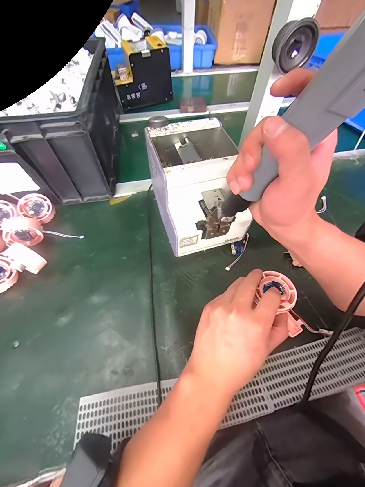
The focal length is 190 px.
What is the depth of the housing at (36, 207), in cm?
37.9
